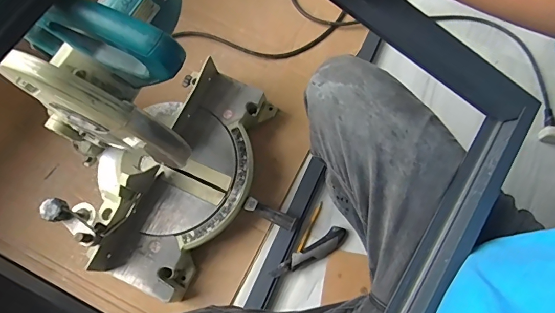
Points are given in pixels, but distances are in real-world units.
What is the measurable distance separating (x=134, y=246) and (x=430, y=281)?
0.572 meters

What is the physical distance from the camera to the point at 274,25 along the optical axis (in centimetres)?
99.5

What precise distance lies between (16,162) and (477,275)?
3.099 ft

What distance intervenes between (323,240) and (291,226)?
8.0 cm

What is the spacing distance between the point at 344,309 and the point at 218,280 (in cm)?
39.7

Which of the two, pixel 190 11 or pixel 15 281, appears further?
pixel 190 11

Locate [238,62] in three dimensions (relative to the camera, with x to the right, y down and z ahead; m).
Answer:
(-0.091, -0.224, 0.961)

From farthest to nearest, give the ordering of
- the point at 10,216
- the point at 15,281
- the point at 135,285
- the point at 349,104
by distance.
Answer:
the point at 10,216 > the point at 135,285 > the point at 349,104 > the point at 15,281

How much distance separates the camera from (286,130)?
0.920m

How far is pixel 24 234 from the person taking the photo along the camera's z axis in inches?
35.15

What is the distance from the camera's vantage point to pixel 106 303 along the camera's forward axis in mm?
840

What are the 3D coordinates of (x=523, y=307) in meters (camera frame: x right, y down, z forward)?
(0.199, 0.122, 0.319)

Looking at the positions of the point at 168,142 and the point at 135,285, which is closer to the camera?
the point at 168,142

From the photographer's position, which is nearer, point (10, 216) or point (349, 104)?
point (349, 104)

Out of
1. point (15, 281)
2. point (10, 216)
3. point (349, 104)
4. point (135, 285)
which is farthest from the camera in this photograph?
point (10, 216)

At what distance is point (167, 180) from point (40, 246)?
31.5cm

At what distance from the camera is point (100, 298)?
845mm

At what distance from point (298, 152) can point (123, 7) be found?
0.480m

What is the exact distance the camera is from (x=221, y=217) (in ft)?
2.652

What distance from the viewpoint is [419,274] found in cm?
46.6

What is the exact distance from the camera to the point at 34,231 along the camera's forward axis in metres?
0.894

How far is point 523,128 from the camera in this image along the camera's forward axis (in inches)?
18.25

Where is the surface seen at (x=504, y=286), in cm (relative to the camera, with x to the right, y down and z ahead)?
(20.4, 11.7, 35.6)
